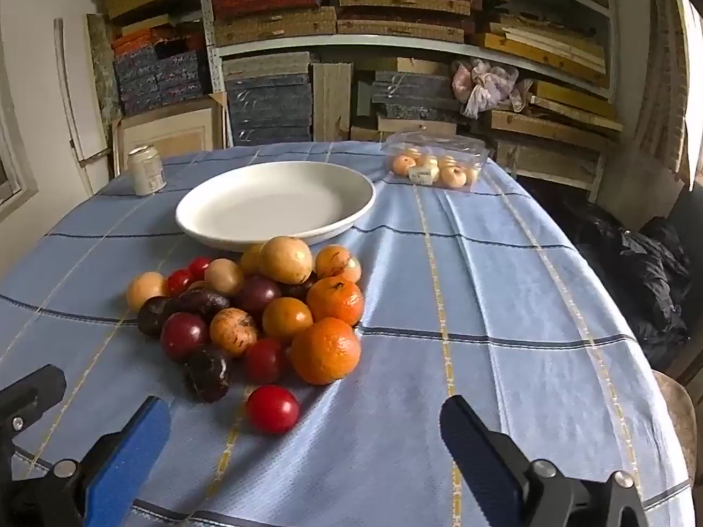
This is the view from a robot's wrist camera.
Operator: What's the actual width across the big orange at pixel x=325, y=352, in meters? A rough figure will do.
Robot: Somewhere near 0.05 meters.
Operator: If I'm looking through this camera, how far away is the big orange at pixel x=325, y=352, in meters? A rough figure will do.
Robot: The camera is 0.21 meters from the big orange at pixel x=325, y=352.
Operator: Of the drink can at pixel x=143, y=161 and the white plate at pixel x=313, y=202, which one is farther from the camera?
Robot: The drink can sits farther back.
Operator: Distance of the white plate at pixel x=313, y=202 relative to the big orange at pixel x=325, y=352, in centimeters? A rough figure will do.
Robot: Roughly 28 centimeters in a straight line.
